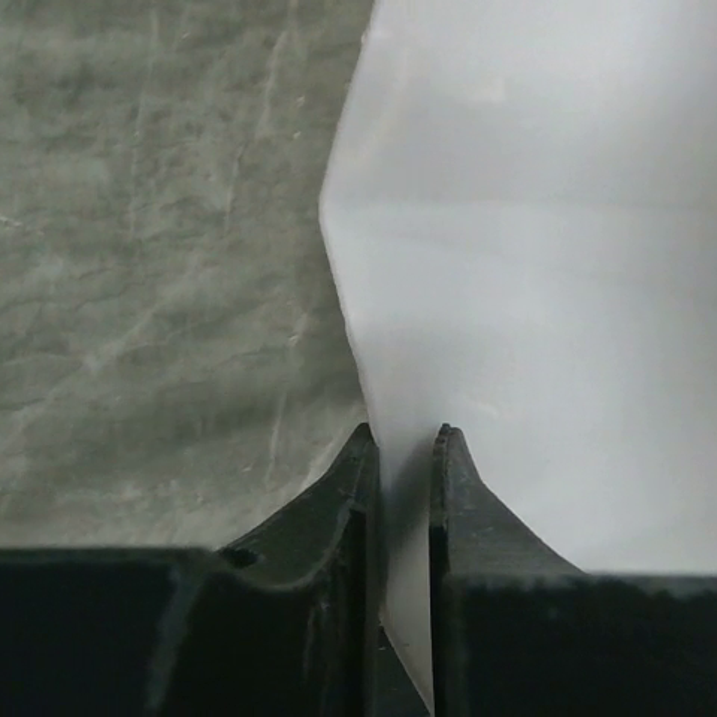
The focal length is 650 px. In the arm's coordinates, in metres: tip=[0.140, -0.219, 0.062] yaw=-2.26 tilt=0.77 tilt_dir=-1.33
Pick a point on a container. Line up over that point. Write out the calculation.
Container: at (699, 212)
Spot straight below the gripper: (327, 372)
Error right in the picture ≈ 0.125 m
Error up in the picture ≈ 0.047 m
Picture right, in the arm's axes = (cos(yaw), sin(yaw)) = (cos(-2.26), sin(-2.26)) = (-0.636, -0.772)
Picture up, in the arm's axes = (-sin(yaw), cos(yaw)) = (0.772, -0.636)
Move = error right × picture right + error up × picture up = 0.125 × (-0.636, -0.772) + 0.047 × (0.772, -0.636) = (-0.043, -0.126) m
Goal = tip + move = (0.140, -0.219) + (-0.043, -0.126) = (0.097, -0.345) m
Length of the move = √((-0.043)² + (-0.126)²) = 0.133 m
Lined up to begin with (within 0.02 m)? 0.133 ≥ 0.02, so no
